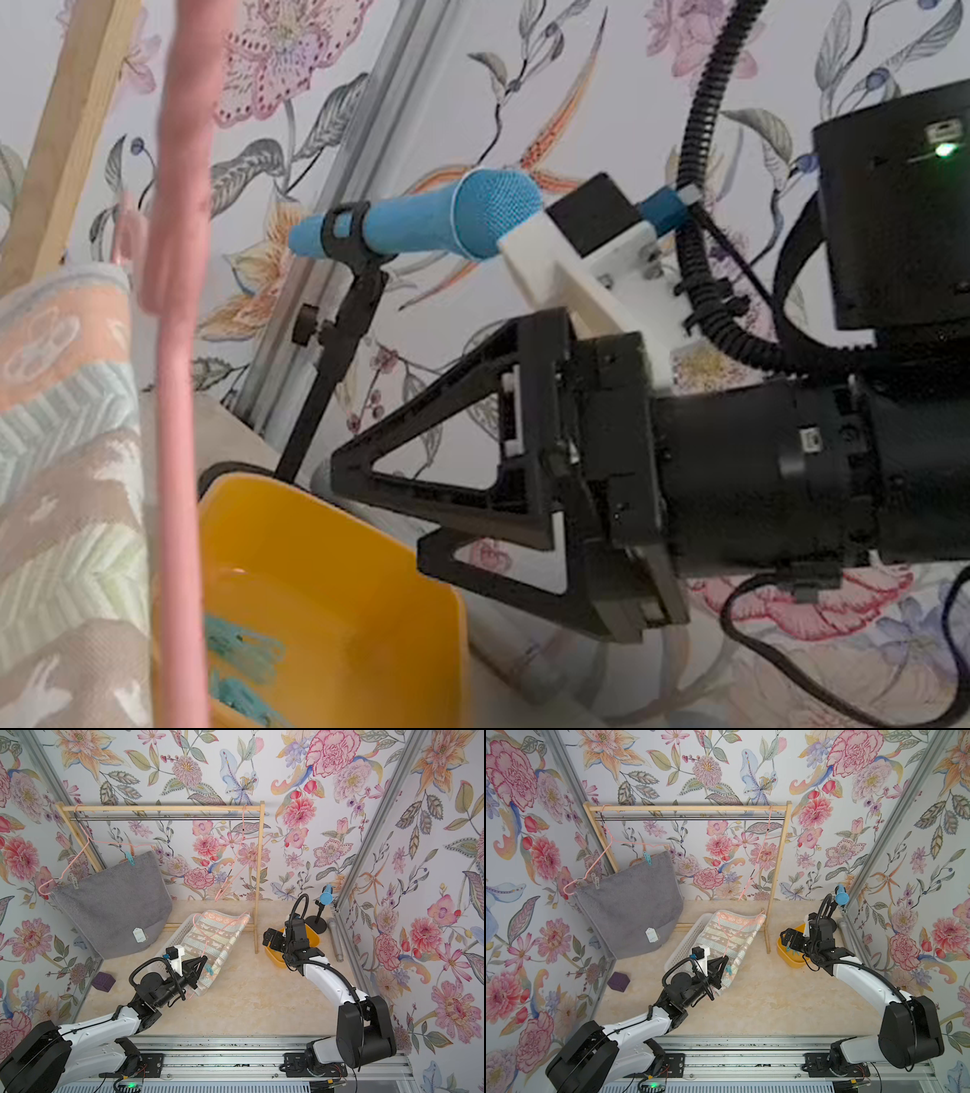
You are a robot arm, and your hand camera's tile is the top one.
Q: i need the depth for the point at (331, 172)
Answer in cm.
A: 88.1 centimetres
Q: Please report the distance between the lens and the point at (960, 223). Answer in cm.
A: 29.4 centimetres
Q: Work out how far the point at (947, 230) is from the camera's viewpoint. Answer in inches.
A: 11.6 inches
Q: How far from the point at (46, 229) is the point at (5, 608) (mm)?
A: 198 millimetres
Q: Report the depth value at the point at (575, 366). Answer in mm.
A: 313 millimetres
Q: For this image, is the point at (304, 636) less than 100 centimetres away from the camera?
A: Yes
